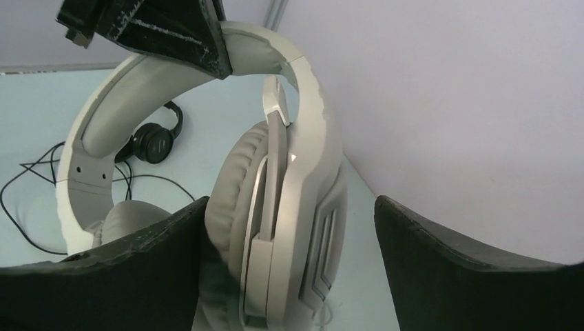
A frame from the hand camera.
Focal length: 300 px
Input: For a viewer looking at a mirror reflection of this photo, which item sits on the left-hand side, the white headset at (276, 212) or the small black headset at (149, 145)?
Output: The white headset.
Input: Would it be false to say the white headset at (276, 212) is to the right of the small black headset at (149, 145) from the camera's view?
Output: No.
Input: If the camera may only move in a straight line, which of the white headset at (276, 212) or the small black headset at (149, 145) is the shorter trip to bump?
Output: The white headset.
